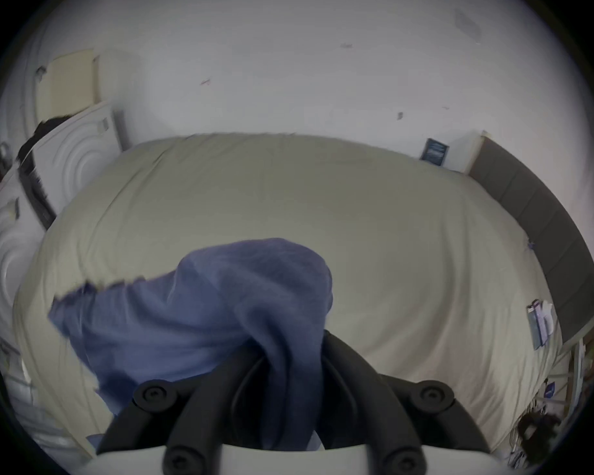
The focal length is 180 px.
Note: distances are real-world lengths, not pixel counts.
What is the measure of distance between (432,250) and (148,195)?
0.737 metres

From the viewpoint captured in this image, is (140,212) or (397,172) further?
(397,172)

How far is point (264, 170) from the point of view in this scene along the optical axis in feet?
1.704

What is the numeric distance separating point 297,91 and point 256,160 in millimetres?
443

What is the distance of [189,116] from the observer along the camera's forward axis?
708 millimetres

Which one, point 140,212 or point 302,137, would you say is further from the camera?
point 302,137

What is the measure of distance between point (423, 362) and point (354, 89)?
0.991 metres

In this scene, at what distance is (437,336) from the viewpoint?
0.687 feet

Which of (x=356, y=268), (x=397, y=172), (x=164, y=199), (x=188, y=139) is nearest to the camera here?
(x=356, y=268)

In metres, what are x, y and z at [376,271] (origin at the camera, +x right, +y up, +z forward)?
(0.135, -0.057, 0.292)

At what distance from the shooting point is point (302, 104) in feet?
2.347

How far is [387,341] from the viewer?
20.9 centimetres

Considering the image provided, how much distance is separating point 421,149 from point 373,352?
1097 mm

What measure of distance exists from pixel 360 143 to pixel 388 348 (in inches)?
37.03

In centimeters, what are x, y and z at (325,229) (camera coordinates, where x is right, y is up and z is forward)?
(5.6, 1.6, 35.5)

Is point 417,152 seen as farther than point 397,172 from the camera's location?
Yes

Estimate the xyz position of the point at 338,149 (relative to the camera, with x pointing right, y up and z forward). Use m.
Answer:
(0.185, 0.389, 0.743)

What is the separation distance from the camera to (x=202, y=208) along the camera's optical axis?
1.219 feet

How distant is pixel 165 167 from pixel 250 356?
2.369ft

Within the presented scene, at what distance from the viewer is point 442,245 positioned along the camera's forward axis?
355 mm

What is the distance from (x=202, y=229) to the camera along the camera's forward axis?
0.326 metres

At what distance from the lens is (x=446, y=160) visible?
84.1cm

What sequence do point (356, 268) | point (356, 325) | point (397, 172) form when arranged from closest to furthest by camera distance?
1. point (356, 325)
2. point (356, 268)
3. point (397, 172)
